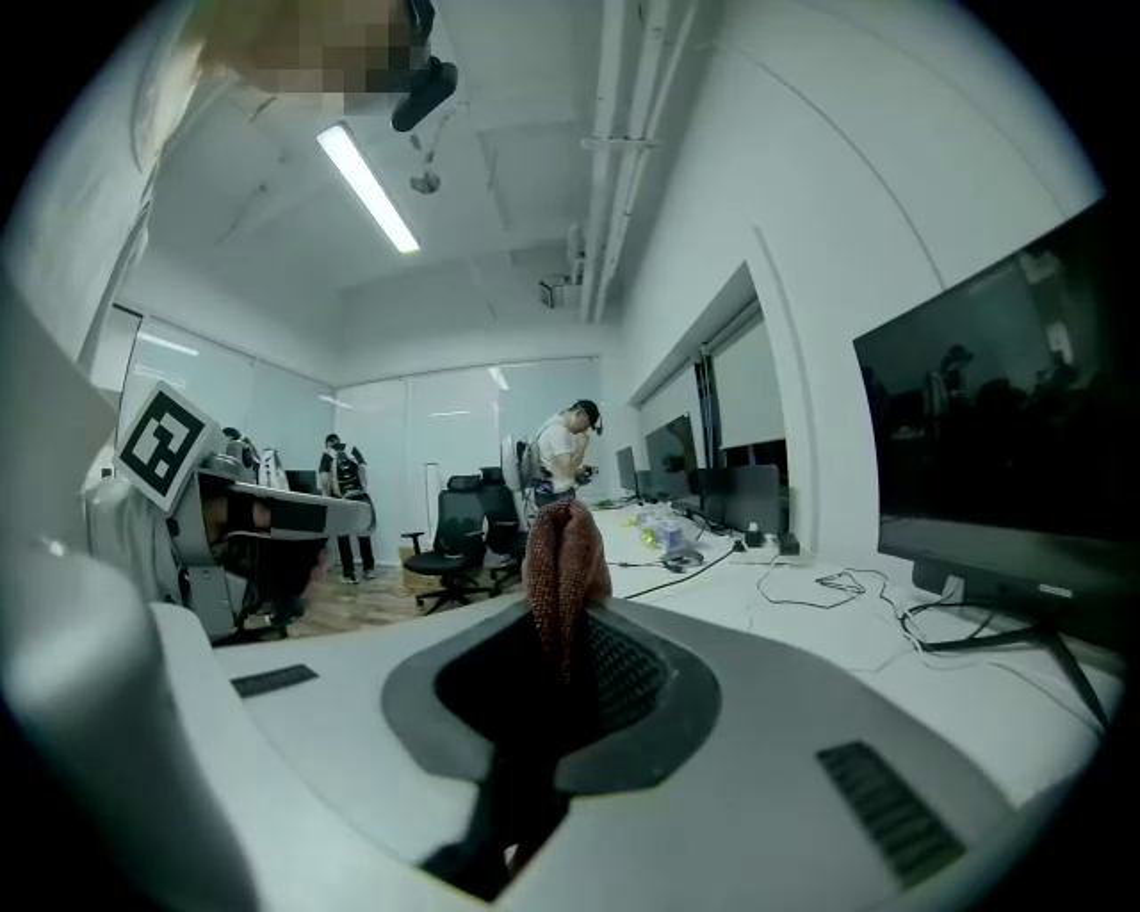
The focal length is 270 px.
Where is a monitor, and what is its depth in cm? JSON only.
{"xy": [670, 447], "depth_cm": 113.6}
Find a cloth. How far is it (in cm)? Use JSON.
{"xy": [567, 574], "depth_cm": 9.1}
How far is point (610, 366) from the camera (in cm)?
290.8
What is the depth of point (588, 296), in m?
2.44
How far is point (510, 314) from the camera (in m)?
2.94
